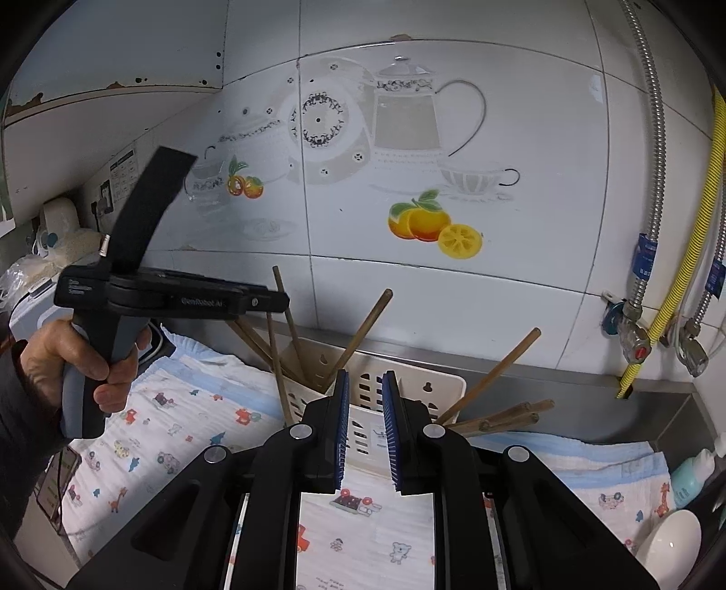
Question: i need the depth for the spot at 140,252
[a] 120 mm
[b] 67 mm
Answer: a

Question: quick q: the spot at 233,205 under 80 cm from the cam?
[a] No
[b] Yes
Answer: b

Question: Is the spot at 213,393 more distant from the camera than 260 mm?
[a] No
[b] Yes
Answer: b

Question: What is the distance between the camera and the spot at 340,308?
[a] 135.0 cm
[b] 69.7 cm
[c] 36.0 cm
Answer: c

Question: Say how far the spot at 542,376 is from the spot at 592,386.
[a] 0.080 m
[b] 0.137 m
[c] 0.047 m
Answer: a

